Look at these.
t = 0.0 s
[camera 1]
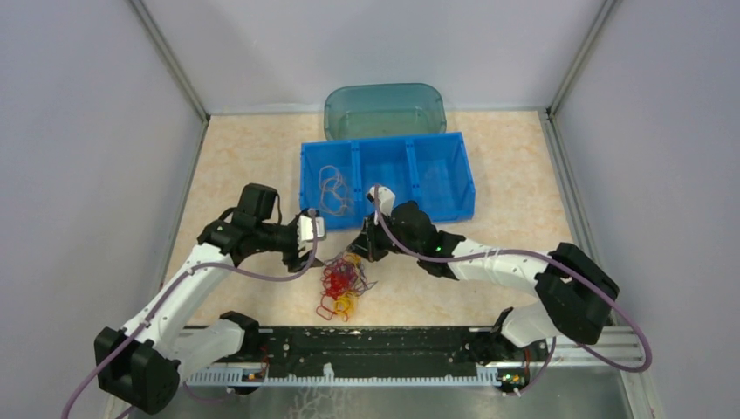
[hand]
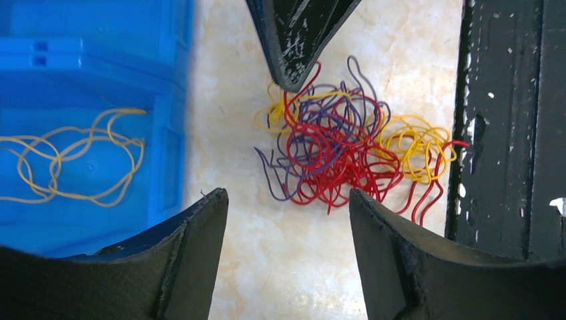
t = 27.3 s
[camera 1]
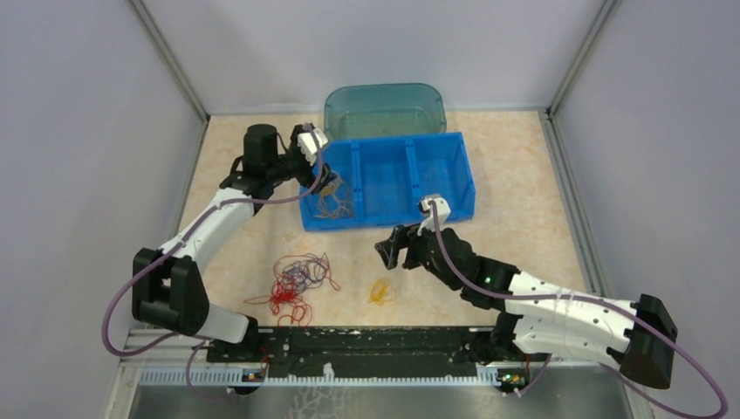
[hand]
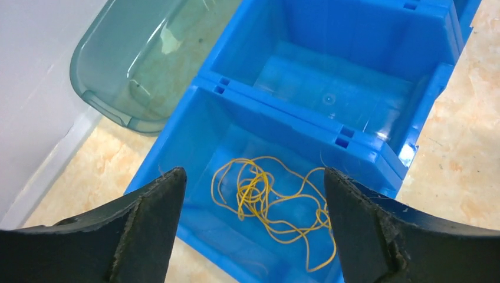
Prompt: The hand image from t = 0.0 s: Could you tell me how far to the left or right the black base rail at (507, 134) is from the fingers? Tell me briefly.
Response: Probably 20.6 cm right.

